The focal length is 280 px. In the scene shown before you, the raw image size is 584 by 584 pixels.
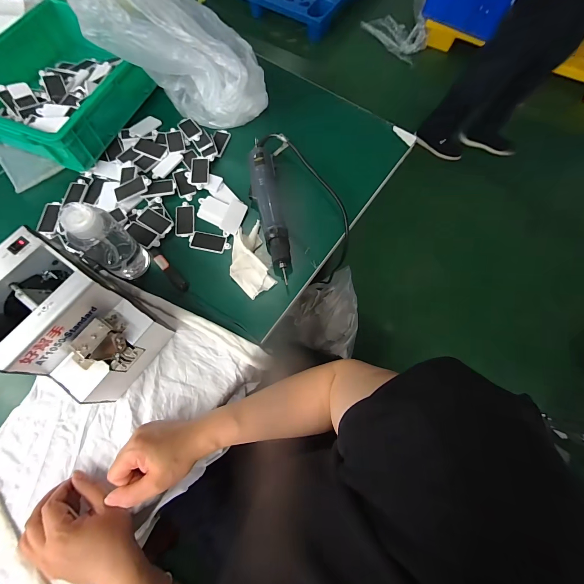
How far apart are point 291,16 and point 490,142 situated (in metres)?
1.266

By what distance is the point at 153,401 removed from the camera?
40.7 cm

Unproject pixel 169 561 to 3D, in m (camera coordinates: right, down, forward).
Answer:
(-0.343, 0.750, 0.791)

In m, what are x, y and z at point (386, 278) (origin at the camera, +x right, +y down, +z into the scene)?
(0.472, -0.068, 1.422)

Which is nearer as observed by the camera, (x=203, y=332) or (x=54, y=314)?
(x=54, y=314)

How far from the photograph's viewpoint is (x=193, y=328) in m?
0.440

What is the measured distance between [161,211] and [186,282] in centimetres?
14.2

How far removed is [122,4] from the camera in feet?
1.294

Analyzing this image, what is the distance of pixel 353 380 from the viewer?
37.0cm

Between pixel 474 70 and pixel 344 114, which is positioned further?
pixel 474 70

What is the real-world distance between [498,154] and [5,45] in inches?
66.95

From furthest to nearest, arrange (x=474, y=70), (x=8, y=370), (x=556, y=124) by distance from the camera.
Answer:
1. (x=556, y=124)
2. (x=474, y=70)
3. (x=8, y=370)

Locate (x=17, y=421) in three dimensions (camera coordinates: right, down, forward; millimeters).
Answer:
(-380, 179, 393)

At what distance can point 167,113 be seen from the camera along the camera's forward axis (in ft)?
1.856

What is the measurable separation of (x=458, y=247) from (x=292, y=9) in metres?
1.571

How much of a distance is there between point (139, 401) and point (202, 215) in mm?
314

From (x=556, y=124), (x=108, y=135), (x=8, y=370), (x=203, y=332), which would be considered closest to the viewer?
(x=8, y=370)

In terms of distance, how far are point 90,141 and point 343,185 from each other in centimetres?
49.1

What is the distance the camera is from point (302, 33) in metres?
1.553

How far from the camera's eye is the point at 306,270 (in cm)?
49.2

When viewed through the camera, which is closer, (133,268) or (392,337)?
(133,268)

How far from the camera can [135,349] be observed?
370 mm

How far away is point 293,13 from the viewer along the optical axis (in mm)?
1558
